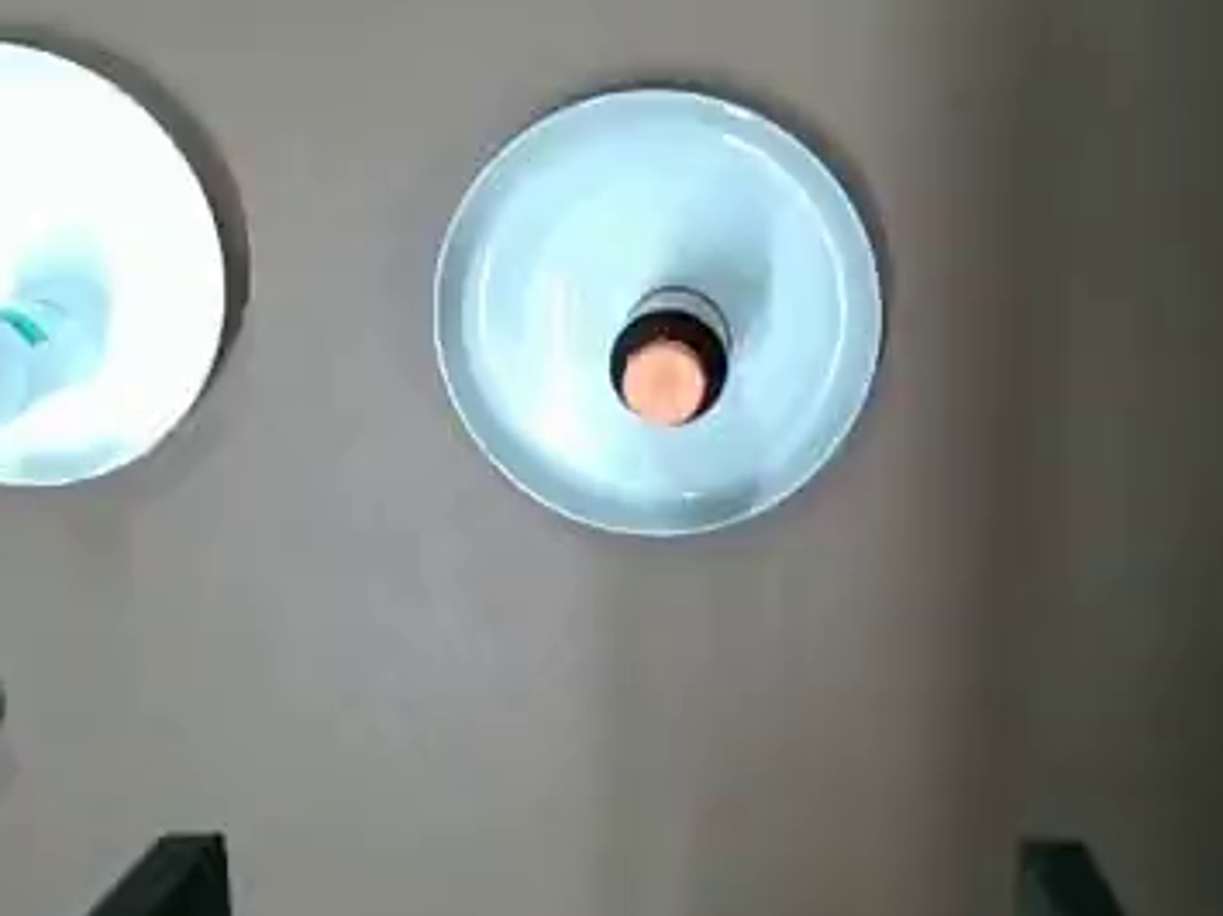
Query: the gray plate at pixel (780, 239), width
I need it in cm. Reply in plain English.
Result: The real width of the gray plate at pixel (780, 239) is roughly 18.5 cm.
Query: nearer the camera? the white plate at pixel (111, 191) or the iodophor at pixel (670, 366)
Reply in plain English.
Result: Looking at the white plate at pixel (111, 191) and the iodophor at pixel (670, 366), what sits nearer the lens is the iodophor.
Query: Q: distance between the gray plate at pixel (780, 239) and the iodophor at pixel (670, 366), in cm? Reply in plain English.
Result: A straight line from the gray plate at pixel (780, 239) to the iodophor at pixel (670, 366) would be 11.0 cm long.
